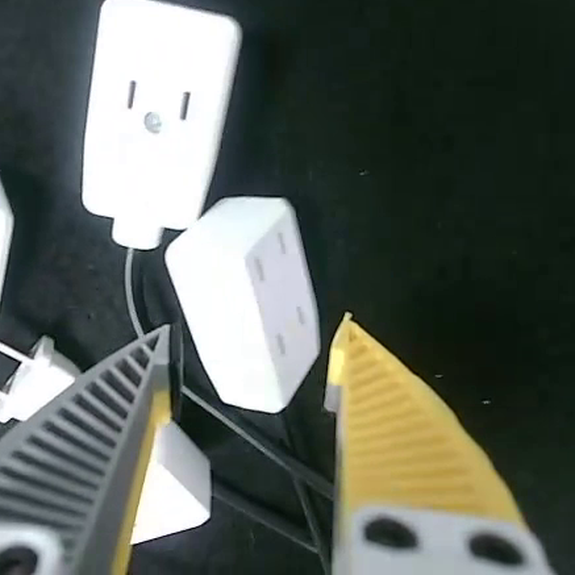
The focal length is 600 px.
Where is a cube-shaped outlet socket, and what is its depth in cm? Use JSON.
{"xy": [242, 300], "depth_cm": 13.4}
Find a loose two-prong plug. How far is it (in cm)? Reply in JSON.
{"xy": [36, 384], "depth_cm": 16.0}
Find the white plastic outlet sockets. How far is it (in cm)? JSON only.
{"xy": [159, 116], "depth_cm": 13.3}
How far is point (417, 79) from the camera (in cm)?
14.8
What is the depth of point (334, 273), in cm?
16.4
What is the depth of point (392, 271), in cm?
16.4
